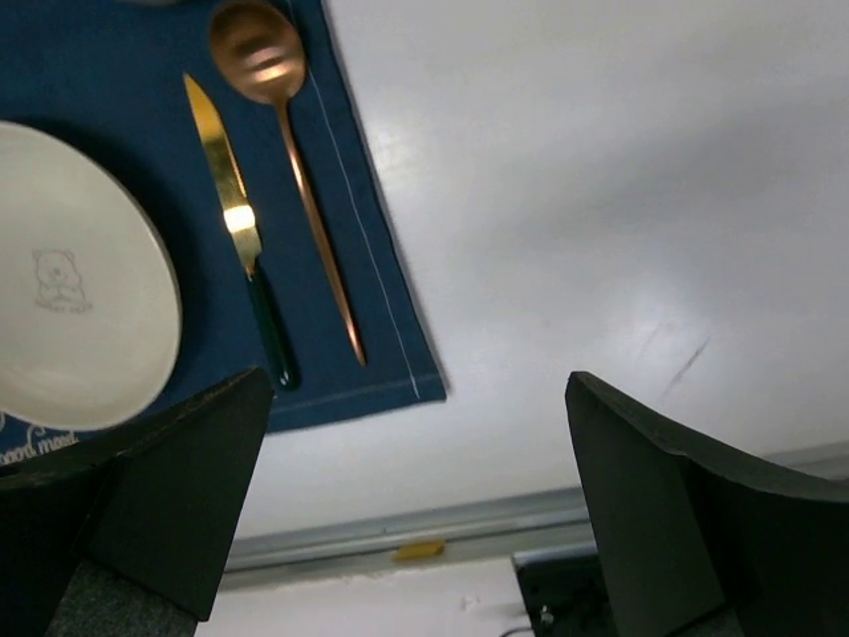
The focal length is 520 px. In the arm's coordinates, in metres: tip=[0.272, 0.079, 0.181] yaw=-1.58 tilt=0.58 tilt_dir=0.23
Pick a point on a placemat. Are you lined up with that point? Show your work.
Placemat: pixel (385, 333)
Going straight down, the gripper lands at: (471, 260)
Gap right in the image: about -0.053 m
Gap up in the image: about -0.048 m
Image right, in the arm's axes = (cos(yaw), sin(yaw)) = (cos(-1.58), sin(-1.58)) = (-0.009, -1.000)
Image up, in the arm's axes = (-sin(yaw), cos(yaw)) = (1.000, -0.009)
Move = gap right * image right + gap up * image up = -0.053 * (-0.009, -1.000) + (-0.048) * (1.000, -0.009) = (-0.048, 0.053) m
Target = tip + move = (0.272, 0.079) + (-0.048, 0.053) = (0.224, 0.132) m
Length of the move = sqrt((-0.048)^2 + 0.053^2) = 0.072 m
Lined up (within 0.02 m)? 0.072 >= 0.02, so no
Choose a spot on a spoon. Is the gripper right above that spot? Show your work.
Spoon: pixel (299, 174)
Going straight down, the gripper lands at: (471, 260)
Gap right in the image: about -0.098 m
Gap up in the image: about 0.048 m
Image right, in the arm's axes = (cos(yaw), sin(yaw)) = (cos(-1.58), sin(-1.58)) = (-0.009, -1.000)
Image up, in the arm's axes = (-sin(yaw), cos(yaw)) = (1.000, -0.009)
Move = gap right * image right + gap up * image up = -0.098 * (-0.009, -1.000) + 0.048 * (1.000, -0.009) = (0.049, 0.098) m
Target = tip + move = (0.272, 0.079) + (0.049, 0.098) = (0.321, 0.177) m
Length of the move = sqrt(0.049^2 + 0.098^2) = 0.110 m
Lined up (within 0.02 m)? 0.110 >= 0.02, so no
